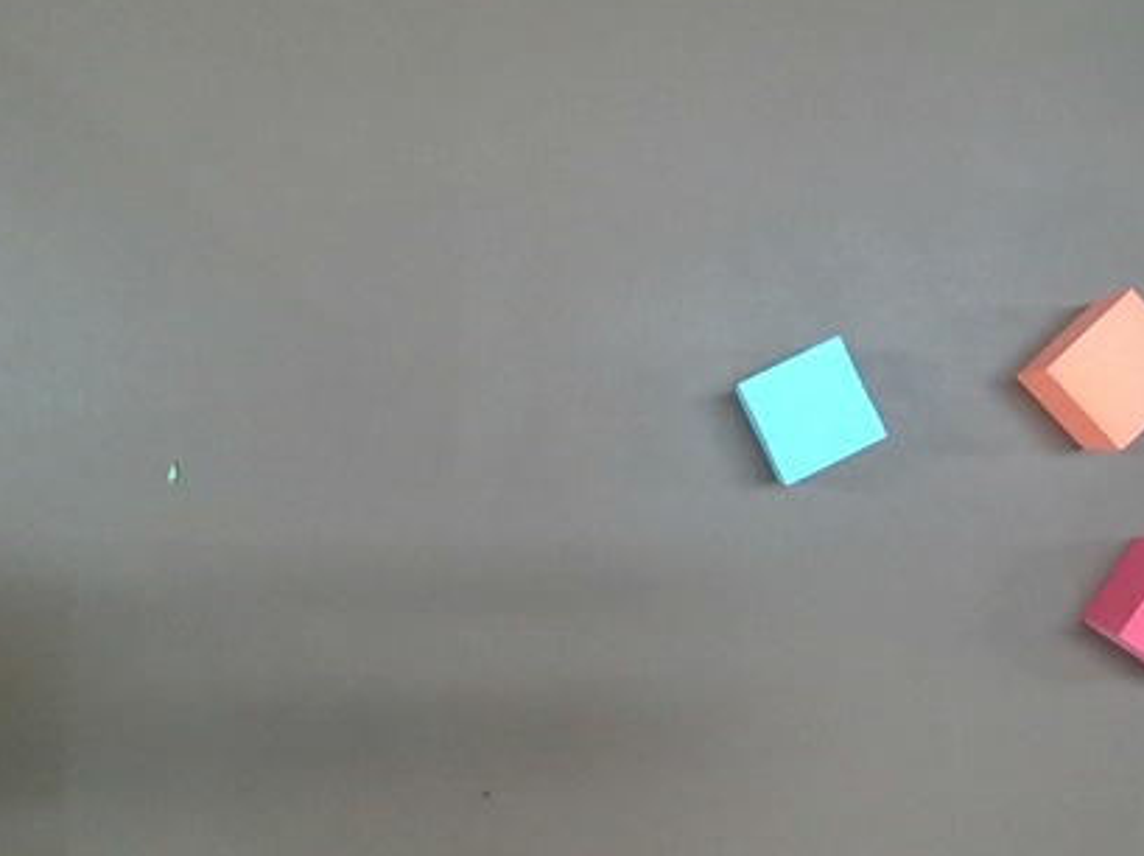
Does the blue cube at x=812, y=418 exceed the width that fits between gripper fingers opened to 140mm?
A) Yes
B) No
B) No
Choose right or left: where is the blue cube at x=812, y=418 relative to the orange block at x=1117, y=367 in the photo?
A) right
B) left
B) left
